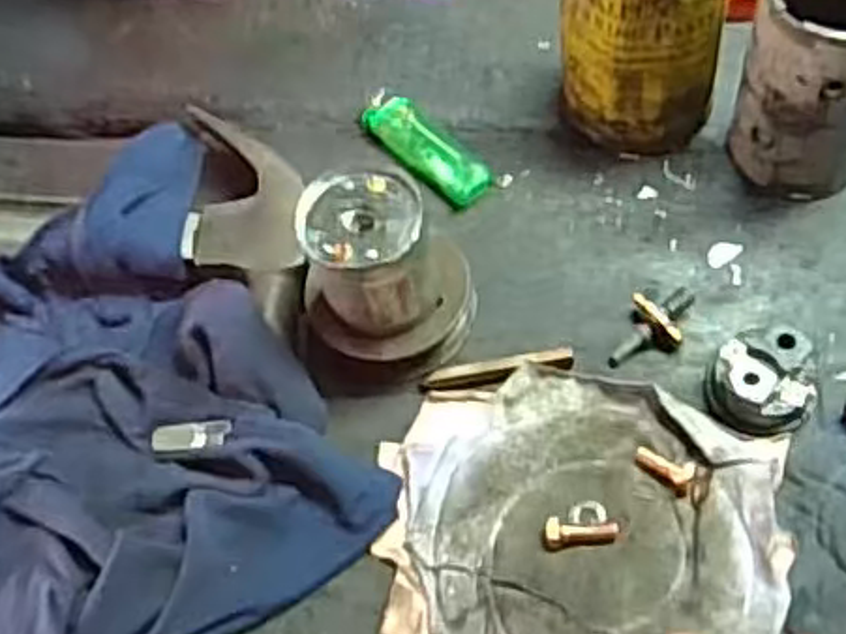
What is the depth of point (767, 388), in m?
0.462
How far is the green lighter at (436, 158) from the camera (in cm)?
54.2
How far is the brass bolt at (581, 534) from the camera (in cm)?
44.4
